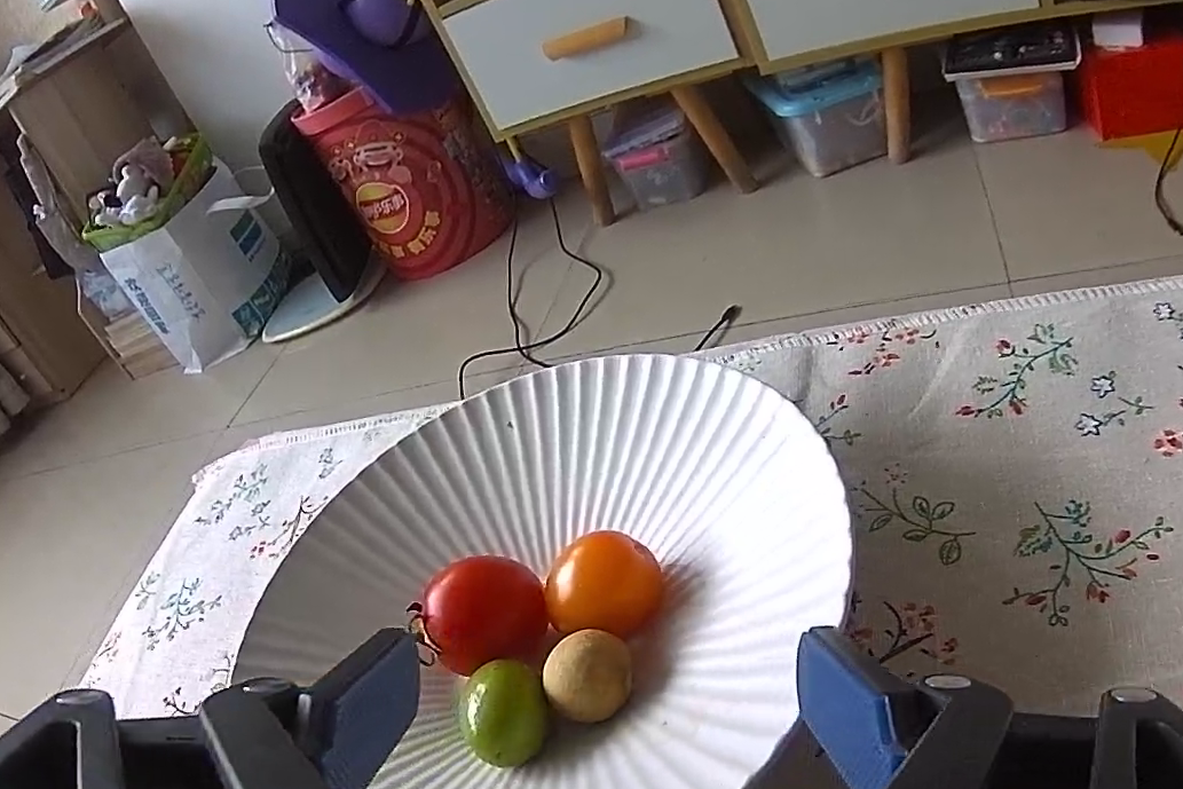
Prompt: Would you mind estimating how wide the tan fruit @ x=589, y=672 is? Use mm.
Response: Looks like 25 mm.

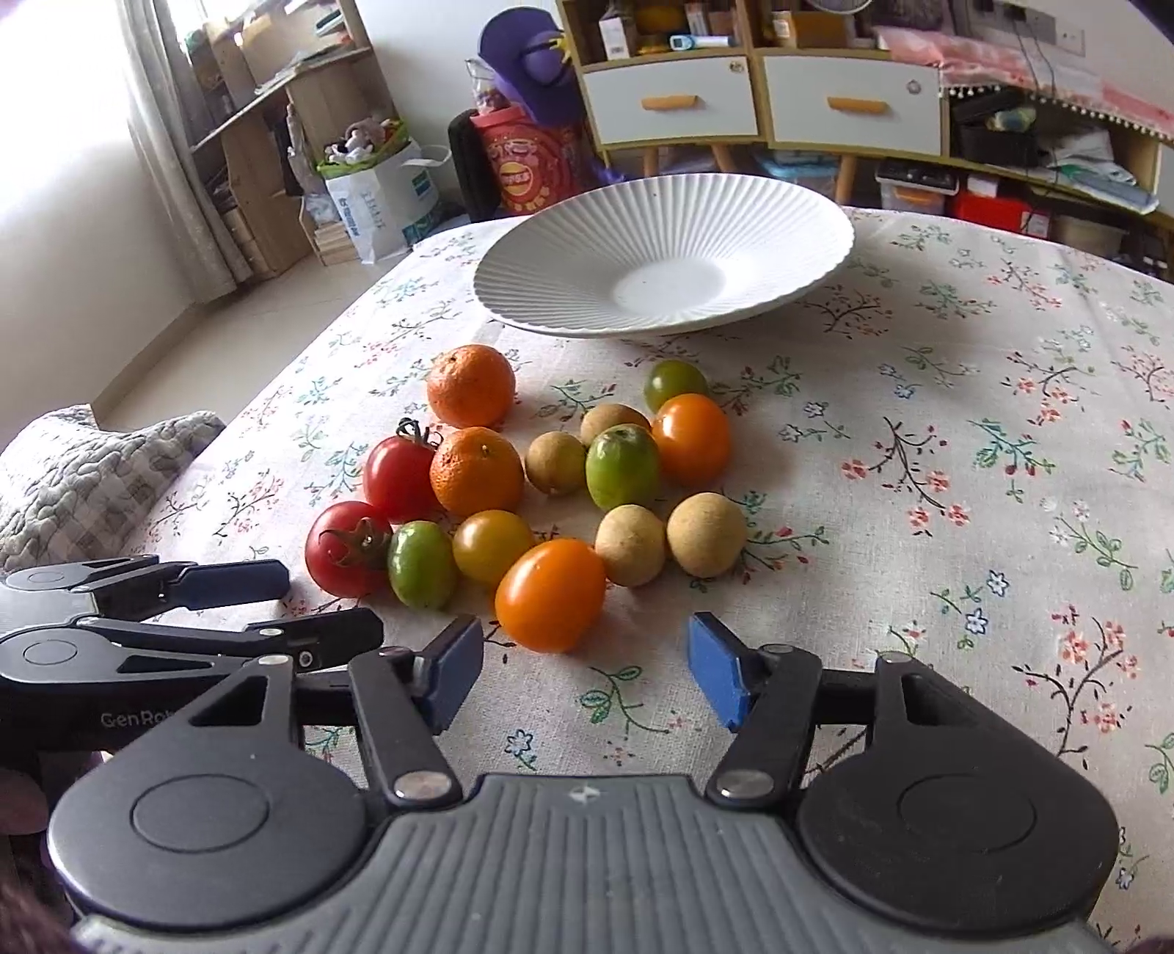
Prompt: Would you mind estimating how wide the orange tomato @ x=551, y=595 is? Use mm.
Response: Looks like 31 mm.

